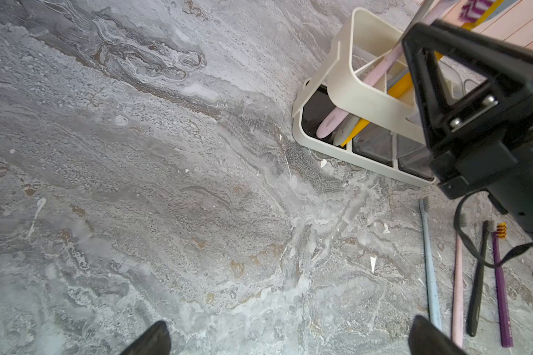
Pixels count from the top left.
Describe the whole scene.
A grey marble-patterned surface fills most of the view, and much of it is empty. Toward the upper right is a cream holder containing toothbrushes, including pink and yellow ones, partly hidden by a black mechanical device. Several more toothbrushes lie side by side at the lower right, and dark gripper tips show at the bottom edge.
Would you say the end effector should go up or down, in its camera view, to point directly at the holder near (361, 93)?
Camera frame says up.
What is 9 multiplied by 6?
9 multiplied by 6 is 54.
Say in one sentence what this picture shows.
A cream-coloured holder with toothbrushes in it stands on a grey marbled surface, with more toothbrushes lying nearby and a black mechanical device at the right.
The holder near (361, 93), relative to the gripper: left side or right side?
I'm going with right.
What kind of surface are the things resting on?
They are on a grey surface with a marble-like pattern.
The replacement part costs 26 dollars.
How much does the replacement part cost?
The replacement part costs 26 dollars.
